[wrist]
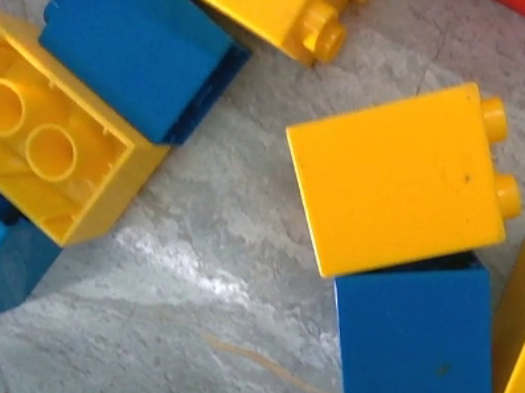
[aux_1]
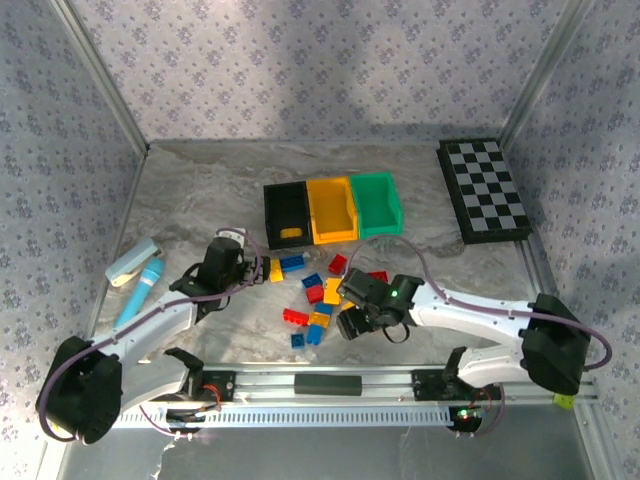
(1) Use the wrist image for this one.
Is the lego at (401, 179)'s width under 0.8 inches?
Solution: no
